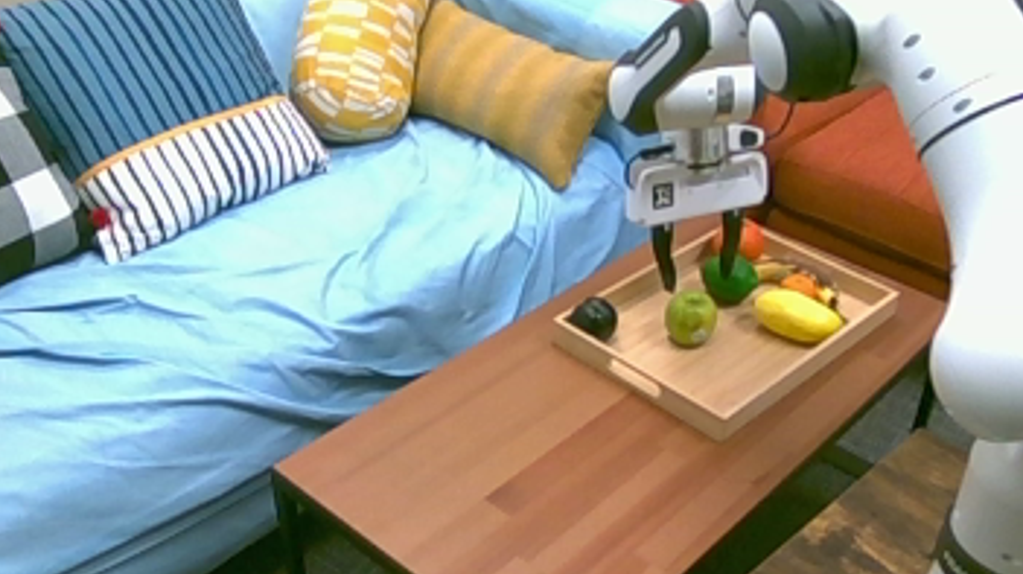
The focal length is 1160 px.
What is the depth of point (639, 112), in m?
1.303
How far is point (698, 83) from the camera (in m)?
1.311
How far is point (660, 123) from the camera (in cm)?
132.1
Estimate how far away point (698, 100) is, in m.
1.315
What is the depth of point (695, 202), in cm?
147.5
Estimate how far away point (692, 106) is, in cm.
131.6
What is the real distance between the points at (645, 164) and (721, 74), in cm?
17.0
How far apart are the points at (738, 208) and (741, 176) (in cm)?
4.3
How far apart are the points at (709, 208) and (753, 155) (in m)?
0.086
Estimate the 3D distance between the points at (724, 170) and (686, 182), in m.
0.058
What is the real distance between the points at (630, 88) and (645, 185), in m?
0.165
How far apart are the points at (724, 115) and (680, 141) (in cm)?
10.7
